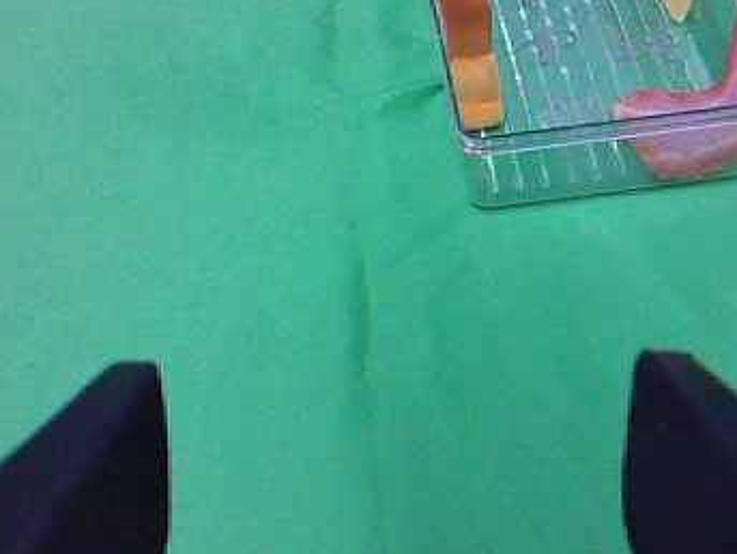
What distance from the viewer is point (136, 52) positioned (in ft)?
1.687

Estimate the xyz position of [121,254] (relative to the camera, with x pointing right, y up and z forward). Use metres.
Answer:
(-0.103, 0.010, 0.446)

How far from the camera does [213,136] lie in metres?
0.479

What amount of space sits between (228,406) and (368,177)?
0.389 ft

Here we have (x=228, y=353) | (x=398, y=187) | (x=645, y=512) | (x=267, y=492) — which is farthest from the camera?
(x=398, y=187)

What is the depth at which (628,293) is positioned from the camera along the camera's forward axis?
41.6 centimetres

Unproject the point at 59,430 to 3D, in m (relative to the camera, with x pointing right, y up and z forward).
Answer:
(-0.028, -0.014, 0.101)

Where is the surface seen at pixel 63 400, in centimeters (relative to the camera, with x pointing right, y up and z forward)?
(-11.4, -4.5, 40.9)

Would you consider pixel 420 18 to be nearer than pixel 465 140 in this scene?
No

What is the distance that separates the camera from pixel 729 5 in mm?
449

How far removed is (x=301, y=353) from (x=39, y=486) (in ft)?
1.052

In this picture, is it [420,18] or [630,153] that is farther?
[420,18]

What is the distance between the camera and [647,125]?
406 mm

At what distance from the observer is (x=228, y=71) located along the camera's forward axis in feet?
1.649

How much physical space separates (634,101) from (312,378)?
189mm

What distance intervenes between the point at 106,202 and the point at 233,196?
0.055 m

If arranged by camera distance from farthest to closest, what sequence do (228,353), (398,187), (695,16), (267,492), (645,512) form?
(695,16) > (398,187) > (228,353) > (267,492) > (645,512)

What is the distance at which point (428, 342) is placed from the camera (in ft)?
1.348

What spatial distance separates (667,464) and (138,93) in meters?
0.428

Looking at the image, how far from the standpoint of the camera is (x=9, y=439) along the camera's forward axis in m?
0.402

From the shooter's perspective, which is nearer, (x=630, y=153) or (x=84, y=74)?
(x=630, y=153)

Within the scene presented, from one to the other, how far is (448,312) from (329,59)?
0.505ft

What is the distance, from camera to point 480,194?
0.440 meters
